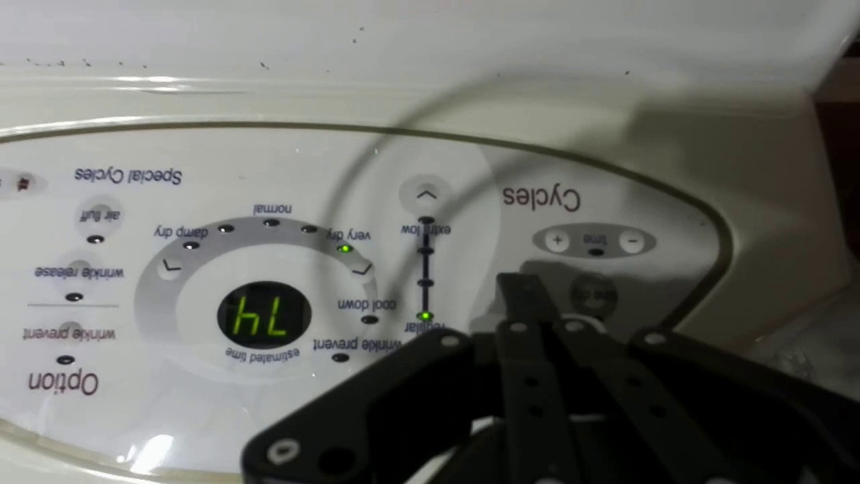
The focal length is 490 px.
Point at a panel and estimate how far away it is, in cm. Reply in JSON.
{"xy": [168, 416], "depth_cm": 17.5}
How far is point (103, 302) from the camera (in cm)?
18.2
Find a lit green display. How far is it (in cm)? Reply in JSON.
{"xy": [263, 314], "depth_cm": 18.3}
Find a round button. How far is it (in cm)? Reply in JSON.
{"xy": [593, 296], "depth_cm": 18.8}
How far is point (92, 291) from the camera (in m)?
0.183
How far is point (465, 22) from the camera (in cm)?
19.5
